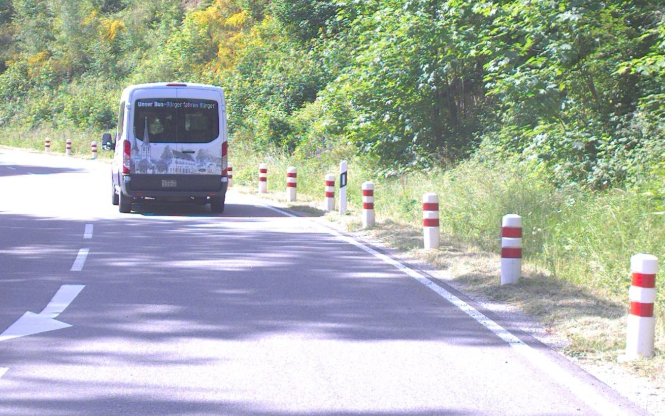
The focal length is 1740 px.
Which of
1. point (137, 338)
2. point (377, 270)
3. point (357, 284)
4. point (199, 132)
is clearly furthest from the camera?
point (199, 132)

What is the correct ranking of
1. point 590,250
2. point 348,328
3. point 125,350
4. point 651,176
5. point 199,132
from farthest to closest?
point 199,132
point 651,176
point 590,250
point 348,328
point 125,350

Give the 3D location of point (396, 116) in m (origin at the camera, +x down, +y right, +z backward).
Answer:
(-1.90, 1.34, -36.37)

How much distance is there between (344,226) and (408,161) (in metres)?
9.47

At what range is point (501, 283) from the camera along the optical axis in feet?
59.0

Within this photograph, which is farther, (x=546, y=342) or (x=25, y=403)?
(x=546, y=342)

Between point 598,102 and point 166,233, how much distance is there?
735 centimetres

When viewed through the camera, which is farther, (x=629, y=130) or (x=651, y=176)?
(x=629, y=130)

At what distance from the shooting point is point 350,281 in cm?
1869

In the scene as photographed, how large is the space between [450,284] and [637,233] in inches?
109

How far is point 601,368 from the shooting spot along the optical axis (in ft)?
39.3

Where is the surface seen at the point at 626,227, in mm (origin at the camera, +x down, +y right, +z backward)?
(226, 3459, -20573)

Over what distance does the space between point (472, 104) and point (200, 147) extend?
248 inches

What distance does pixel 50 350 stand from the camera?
41.3 ft

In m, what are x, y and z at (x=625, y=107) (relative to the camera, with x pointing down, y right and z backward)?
(-1.44, 4.23, -25.19)

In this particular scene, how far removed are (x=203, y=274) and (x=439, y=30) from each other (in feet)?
45.1

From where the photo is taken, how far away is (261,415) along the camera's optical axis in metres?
9.72

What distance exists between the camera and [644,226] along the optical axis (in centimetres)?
2038

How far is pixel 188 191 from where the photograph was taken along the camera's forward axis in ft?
104

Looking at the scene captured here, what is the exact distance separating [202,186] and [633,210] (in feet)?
41.9

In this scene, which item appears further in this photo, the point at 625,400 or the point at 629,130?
the point at 629,130

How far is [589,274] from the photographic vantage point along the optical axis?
2021 centimetres

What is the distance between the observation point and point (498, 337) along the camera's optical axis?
13759 mm
